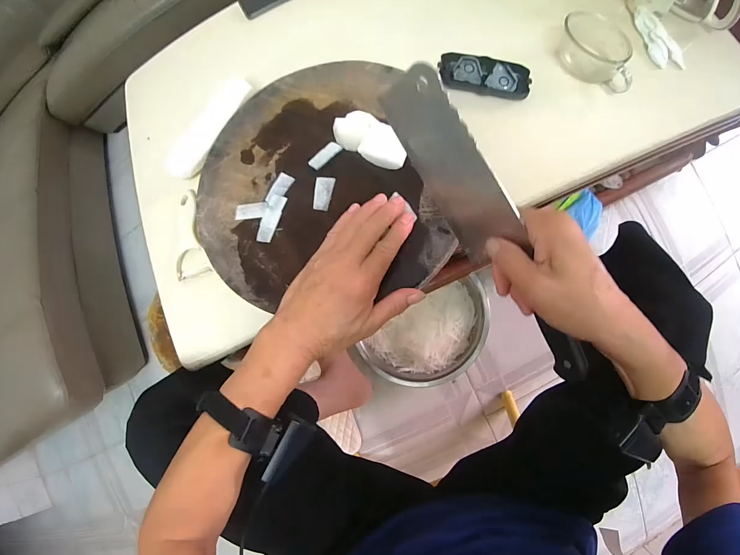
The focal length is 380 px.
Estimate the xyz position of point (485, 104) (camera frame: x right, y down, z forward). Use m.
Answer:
(0.139, -0.212, 0.405)

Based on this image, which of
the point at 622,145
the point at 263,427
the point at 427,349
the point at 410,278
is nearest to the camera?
the point at 263,427

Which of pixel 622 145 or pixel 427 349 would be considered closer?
pixel 622 145

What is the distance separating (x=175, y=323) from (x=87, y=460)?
1223 millimetres

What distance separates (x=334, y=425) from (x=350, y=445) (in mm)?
62

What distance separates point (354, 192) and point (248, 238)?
0.12 m

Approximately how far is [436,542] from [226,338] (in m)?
0.33

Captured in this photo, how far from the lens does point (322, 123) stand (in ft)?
1.29

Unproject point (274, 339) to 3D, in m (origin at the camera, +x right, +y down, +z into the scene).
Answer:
(-0.084, 0.053, 0.316)

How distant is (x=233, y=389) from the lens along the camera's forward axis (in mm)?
290

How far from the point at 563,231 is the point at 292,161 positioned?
29.2 centimetres

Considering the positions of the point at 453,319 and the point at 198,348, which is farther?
the point at 453,319

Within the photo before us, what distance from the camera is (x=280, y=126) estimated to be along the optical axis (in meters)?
0.41

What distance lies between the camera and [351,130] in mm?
356

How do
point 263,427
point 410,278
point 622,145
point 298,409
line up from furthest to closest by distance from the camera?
point 298,409 > point 622,145 > point 410,278 > point 263,427

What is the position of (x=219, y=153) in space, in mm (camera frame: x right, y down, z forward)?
(-182, -154, 412)

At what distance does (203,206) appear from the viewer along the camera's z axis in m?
0.41

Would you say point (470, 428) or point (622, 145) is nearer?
point (622, 145)

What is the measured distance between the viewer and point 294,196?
1.259 ft

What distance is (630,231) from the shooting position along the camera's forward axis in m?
0.37

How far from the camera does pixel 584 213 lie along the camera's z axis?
0.67 m

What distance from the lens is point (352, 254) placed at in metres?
0.33

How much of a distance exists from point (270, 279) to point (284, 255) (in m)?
0.03
